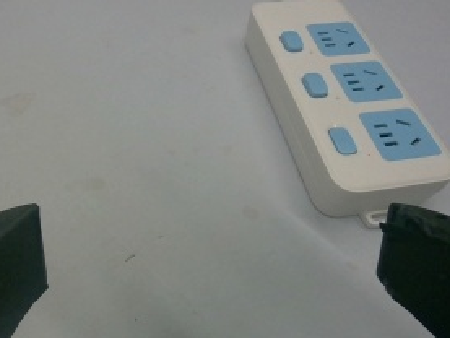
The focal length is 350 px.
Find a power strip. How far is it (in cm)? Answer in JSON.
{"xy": [374, 161], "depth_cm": 18.3}
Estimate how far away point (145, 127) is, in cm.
22.9
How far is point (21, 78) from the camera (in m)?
0.250
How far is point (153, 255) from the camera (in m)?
0.183
